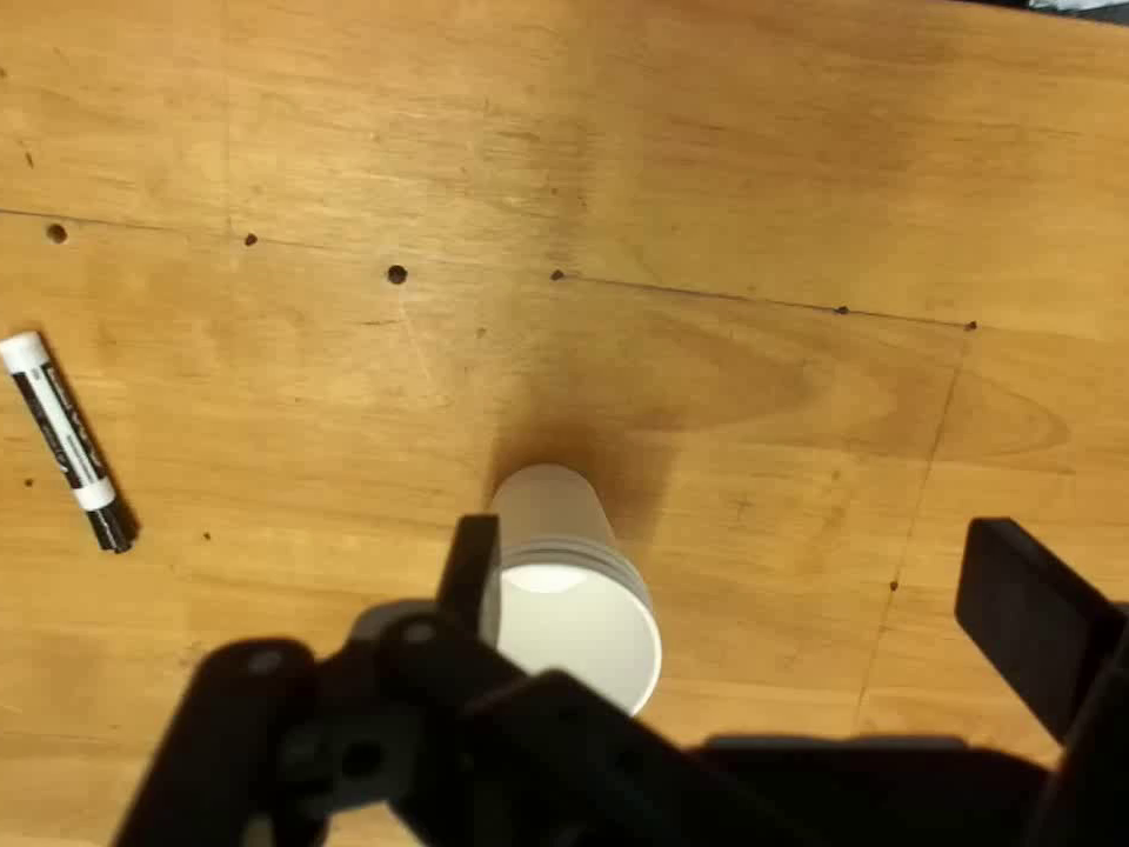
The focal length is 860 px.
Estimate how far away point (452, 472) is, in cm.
45.6
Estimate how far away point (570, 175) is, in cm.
40.5
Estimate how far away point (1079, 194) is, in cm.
41.7
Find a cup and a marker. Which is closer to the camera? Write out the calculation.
Cup: at (575, 598), depth ≈ 33.8 cm
Marker: at (21, 351), depth ≈ 40.8 cm
Comparison: 33.8 < 40.8
Closer: cup
